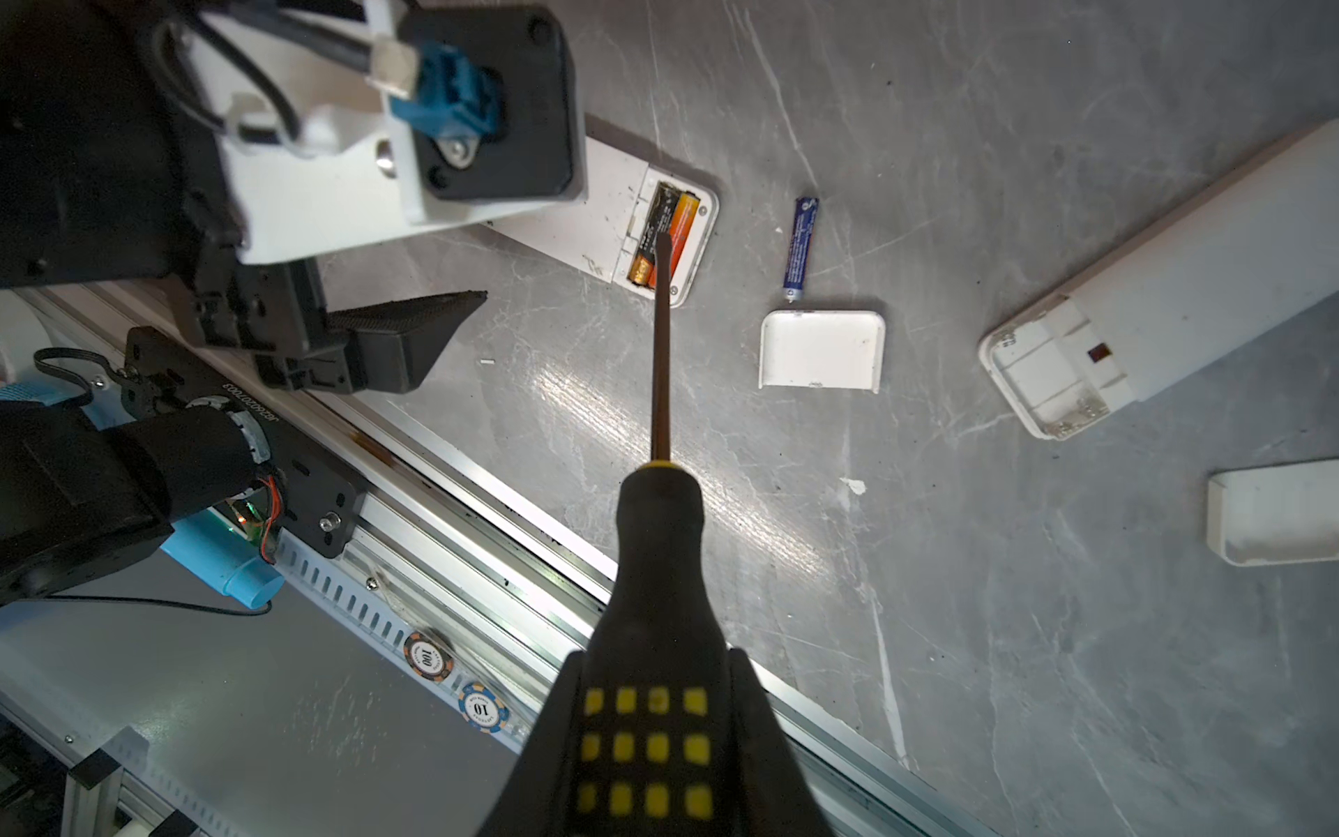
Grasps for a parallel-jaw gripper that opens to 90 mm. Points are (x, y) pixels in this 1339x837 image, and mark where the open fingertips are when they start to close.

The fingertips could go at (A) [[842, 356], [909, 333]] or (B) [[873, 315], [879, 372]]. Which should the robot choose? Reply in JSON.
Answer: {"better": "A", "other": "too_narrow"}

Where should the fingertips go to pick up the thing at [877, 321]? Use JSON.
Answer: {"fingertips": [[826, 349], [915, 317]]}

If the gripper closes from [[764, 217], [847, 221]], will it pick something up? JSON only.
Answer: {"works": true}

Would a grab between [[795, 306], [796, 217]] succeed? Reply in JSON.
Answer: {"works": false, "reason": "finger_hits_object"}

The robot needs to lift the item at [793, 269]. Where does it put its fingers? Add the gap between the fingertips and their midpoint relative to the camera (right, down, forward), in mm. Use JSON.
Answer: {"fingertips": [[766, 246], [833, 254]], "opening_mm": 31, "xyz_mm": [69, -69, 223]}

